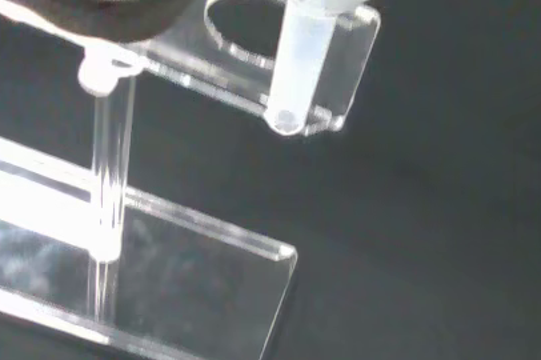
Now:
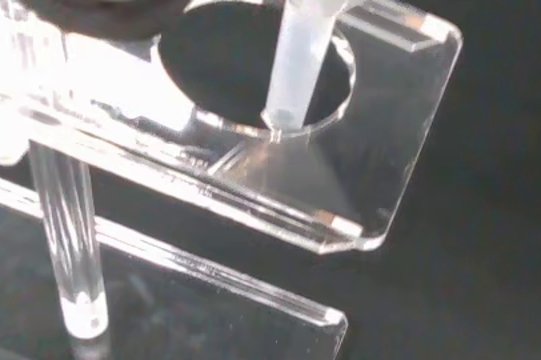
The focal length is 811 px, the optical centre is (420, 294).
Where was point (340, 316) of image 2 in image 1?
[291, 251]
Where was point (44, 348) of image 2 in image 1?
[72, 268]
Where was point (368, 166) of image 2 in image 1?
[329, 87]
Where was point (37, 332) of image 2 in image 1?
[66, 257]
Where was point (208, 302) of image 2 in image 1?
[192, 240]
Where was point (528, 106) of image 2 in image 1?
[425, 110]
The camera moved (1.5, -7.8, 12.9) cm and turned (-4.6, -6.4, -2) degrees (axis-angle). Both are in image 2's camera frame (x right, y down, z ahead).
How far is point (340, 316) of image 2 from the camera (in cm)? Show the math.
In image 1: (291, 251)
Lens distortion: small
Corrected for the turn = (291, 251) rotated by (4.6, 6.4, 2) degrees = (385, 183)
Disparity in y = 183 - 316 = -133 px
Pixels from centre = 183 - 294 = -111 px
Depth = (focal length × move down - pixels from centre × move ahead) / disparity = (811 × (-7.8) - (-111) × 12.9) / (-133) = (-6325.8 - (-1431.9)) / (-133) = -4893.9 / (-133) = 36.8 cm
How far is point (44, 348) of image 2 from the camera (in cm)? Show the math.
In image 1: (72, 268)
Lens distortion: small
Corrected for the turn = (72, 268) rotated by (4.6, 6.4, 2) degrees = (175, 195)
Disparity in y = 195 - 348 = -153 px
Pixels from centre = 195 - 294 = -99 px
Depth = (focal length × move down - pixels from centre × move ahead) / disparity = (811 × (-7.8) - (-99) × 12.9) / (-153) = (-6325.8 - (-1277.1)) / (-153) = -5048.7 / (-153) = 33.0 cm
